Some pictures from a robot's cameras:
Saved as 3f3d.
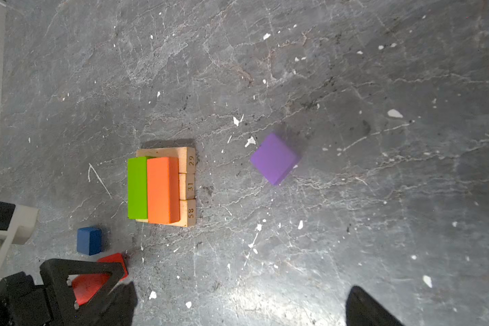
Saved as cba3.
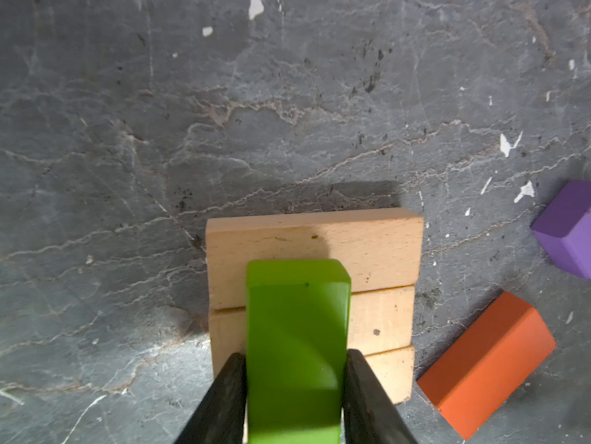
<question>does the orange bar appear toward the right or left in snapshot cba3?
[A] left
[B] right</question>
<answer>B</answer>
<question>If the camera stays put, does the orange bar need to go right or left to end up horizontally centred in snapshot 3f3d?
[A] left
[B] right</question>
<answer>B</answer>
